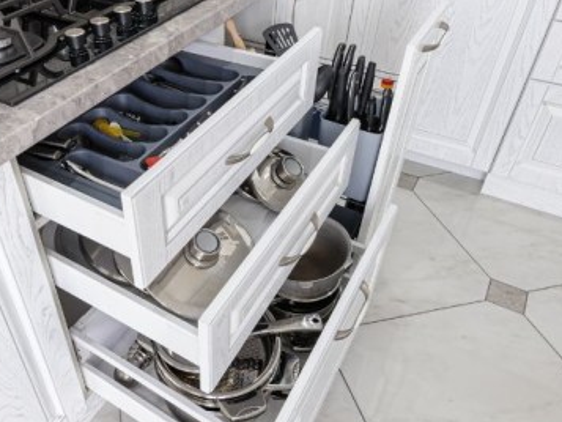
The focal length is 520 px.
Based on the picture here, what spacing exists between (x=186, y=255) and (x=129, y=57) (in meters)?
0.38

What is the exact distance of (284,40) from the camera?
1357 millimetres

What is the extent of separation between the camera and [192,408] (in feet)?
3.15

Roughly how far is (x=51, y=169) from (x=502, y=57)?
60.1 inches

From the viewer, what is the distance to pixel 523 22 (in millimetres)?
1715

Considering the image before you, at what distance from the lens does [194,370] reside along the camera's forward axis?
3.62ft

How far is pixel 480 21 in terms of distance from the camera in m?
1.77

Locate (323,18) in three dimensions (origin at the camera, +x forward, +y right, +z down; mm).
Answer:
(1743, 130, -642)

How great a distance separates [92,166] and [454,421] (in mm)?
1093

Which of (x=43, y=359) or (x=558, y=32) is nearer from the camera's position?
(x=43, y=359)

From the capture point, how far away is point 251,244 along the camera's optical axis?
3.44ft

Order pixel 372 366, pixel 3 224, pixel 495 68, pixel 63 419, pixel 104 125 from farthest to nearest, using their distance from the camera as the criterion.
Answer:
pixel 495 68 > pixel 372 366 > pixel 63 419 > pixel 104 125 > pixel 3 224

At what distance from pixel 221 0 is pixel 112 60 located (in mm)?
344

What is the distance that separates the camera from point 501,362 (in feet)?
5.03

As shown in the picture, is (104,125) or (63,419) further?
(63,419)

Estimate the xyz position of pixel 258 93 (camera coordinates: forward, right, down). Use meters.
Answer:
(0.89, -0.04, -0.20)

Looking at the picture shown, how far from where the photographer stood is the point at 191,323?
877mm

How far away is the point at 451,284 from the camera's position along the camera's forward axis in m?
1.73

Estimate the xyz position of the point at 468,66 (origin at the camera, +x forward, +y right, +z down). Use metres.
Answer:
(1.86, 0.61, -0.49)

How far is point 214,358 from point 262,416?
15.3 inches

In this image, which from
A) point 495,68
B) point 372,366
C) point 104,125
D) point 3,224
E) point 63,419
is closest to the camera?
point 3,224

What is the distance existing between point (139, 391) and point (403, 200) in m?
1.24

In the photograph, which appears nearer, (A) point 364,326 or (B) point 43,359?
(B) point 43,359
